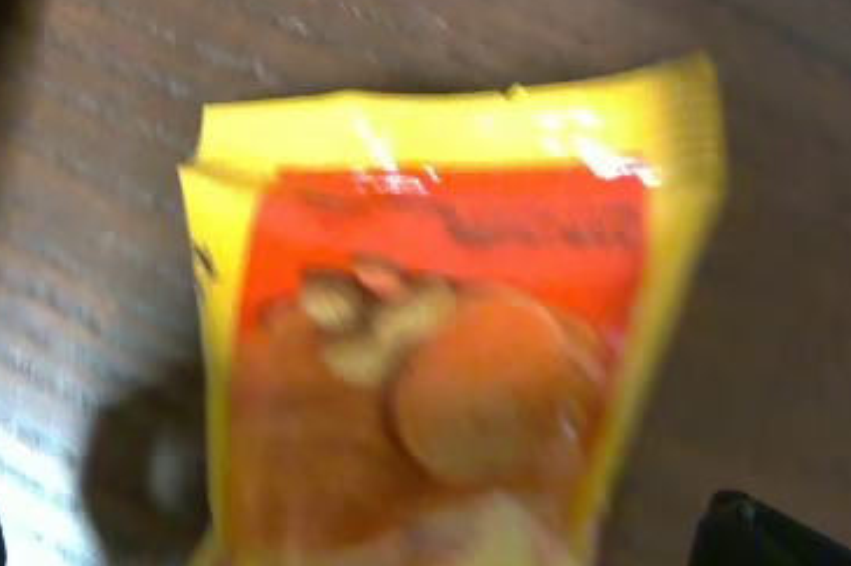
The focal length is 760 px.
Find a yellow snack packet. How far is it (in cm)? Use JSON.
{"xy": [450, 239], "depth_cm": 8.7}
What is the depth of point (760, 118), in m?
0.115
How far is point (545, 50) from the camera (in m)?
0.115
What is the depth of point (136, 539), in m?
0.113
